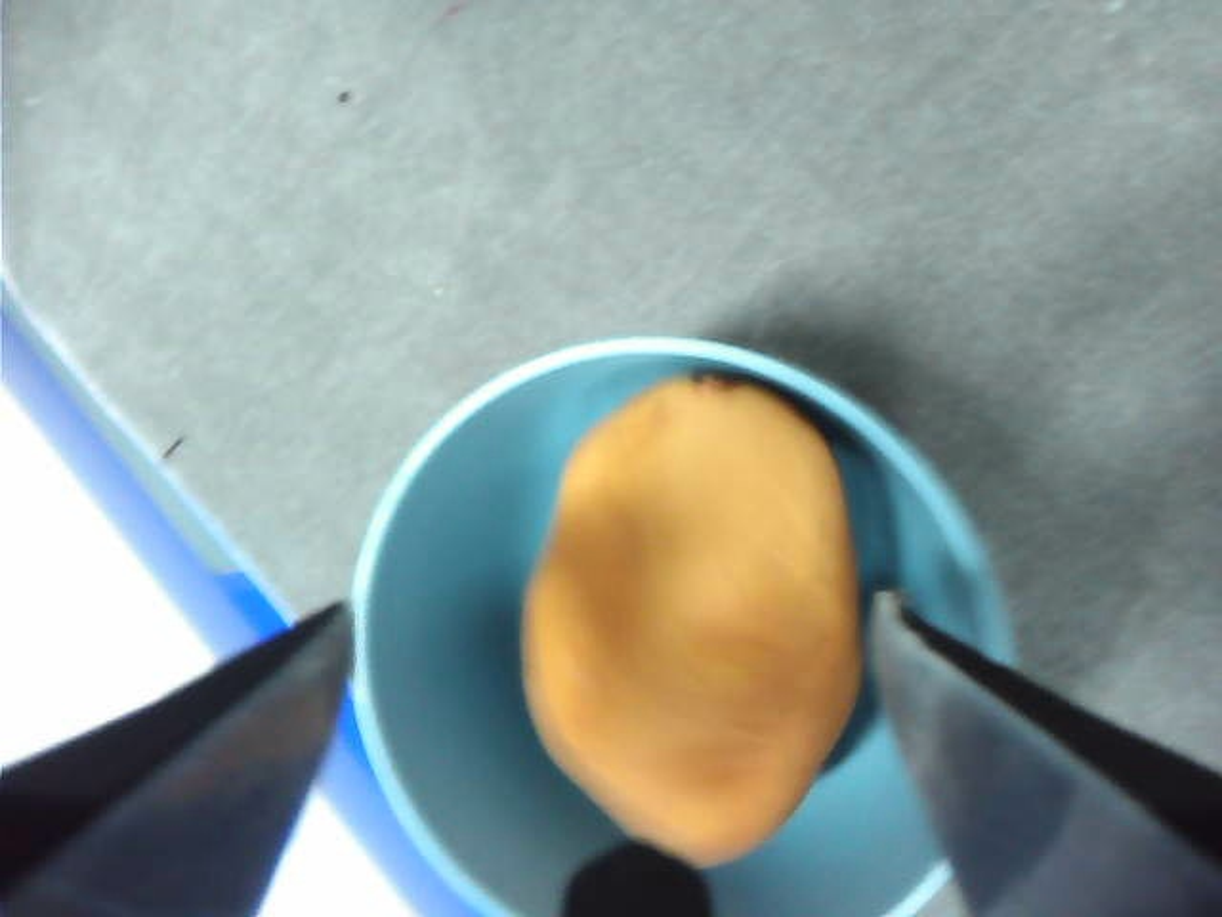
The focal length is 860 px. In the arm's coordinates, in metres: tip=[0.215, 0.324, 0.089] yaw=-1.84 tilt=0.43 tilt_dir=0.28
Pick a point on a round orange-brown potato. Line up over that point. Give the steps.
Round orange-brown potato: pixel (694, 648)
Spot straight below the gripper: (655, 595)
Gap right in the picture ≈ 0.007 m
Gap up in the picture ≈ -0.008 m
Picture right, in the arm's axes = (cos(yaw), sin(yaw)) = (cos(-1.84), sin(-1.84)) = (-0.266, -0.964)
Picture up, in the arm's axes = (-sin(yaw), cos(yaw)) = (0.964, -0.266)
Move = gap right · picture right + gap up · picture up = 0.007 · (-0.266, -0.964) + (-0.008) · (0.964, -0.266) = (-0.010, -0.005) m
Target = tip + move = (0.215, 0.324) + (-0.010, -0.005) = (0.205, 0.319) m
Length of the move = √((-0.010)² + (-0.005)²) = 0.011 m
Already lined up (within 0.02 m)? 0.011 < 0.02, so yes
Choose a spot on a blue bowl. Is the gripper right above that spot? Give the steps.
Blue bowl: pixel (472, 784)
Spot straight below the gripper: (655, 595)
Gap right in the picture ≈ -0.043 m
Gap up in the picture ≈ -0.046 m
Picture right, in the arm's axes = (cos(yaw), sin(yaw)) = (cos(-1.84), sin(-1.84)) = (-0.266, -0.964)
Picture up, in the arm's axes = (-sin(yaw), cos(yaw)) = (0.964, -0.266)
Move = gap right · picture right + gap up · picture up = -0.043 · (-0.266, -0.964) + (-0.046) · (0.964, -0.266) = (-0.033, 0.054) m
Target = tip + move = (0.215, 0.324) + (-0.033, 0.054) = (0.182, 0.378) m
Length of the move = √((-0.033)² + 0.054²) = 0.063 m
Lined up (within 0.02 m)? 0.063 ≥ 0.02, so no
